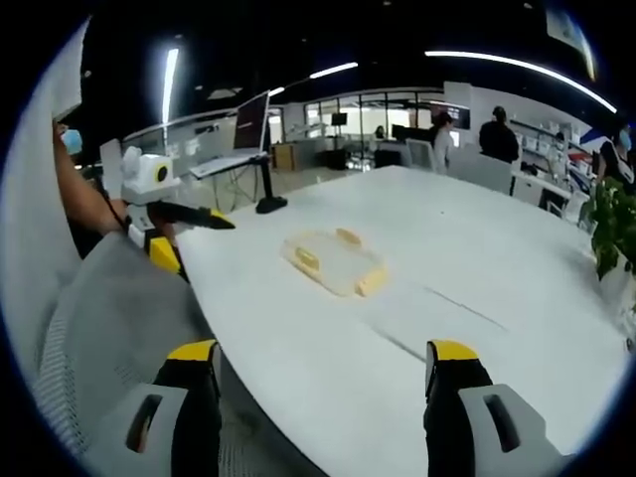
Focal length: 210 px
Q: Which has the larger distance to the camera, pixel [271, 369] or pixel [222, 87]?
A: Pixel [222, 87]
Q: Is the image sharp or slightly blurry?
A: Slightly blurry
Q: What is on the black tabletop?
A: The tabletop is white, not black, and a pale yellowish translucent item lies on it.
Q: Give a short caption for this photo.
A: A wide-angle view of a gripper facing a white table in an office, with people in the background.
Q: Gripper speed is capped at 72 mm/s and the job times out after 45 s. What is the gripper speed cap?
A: 72 mm/s
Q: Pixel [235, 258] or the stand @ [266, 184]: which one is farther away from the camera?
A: The stand @ [266, 184]
